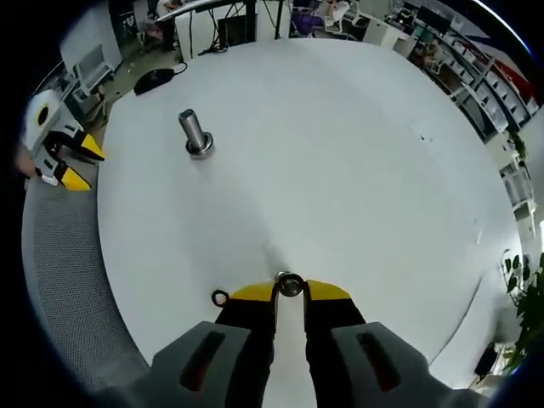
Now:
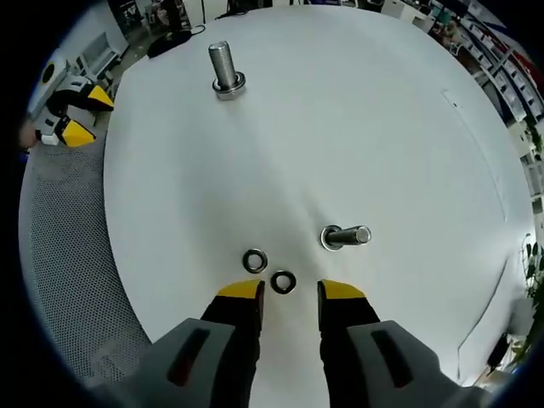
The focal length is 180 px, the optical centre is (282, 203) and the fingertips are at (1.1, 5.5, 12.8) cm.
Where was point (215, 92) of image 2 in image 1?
[188, 152]
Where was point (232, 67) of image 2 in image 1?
[200, 131]
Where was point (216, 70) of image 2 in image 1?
[187, 134]
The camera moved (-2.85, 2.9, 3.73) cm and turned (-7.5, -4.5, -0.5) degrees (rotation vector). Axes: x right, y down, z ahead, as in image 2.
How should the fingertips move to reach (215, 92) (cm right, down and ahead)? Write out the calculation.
In image 1: (188, 152)
Lens distortion: too large to triangulate
Estimated depth: about 15.7 cm
Right of the camera: about -7.2 cm
Down from the camera: about -11.9 cm
From the fingertips = (right, down, depth) - fingertips = (-7.2, -11.9, 15.7) - (1.1, 5.5, 12.8) = (-8.3, -17.4, 2.9) cm
If I closed now, would that point be between the fingertips? no
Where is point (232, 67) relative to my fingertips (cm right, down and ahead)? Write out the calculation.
In image 1: (200, 131)
Lens distortion: too large to triangulate
Estimated depth: about 13.6 cm
Right of the camera: about -4.9 cm
Down from the camera: about -13.5 cm
From the fingertips = (right, down, depth) - fingertips = (-4.9, -13.5, 13.6) - (1.1, 5.5, 12.8) = (-6.0, -19.0, 0.8) cm
If I closed now, would that point be between the fingertips? no
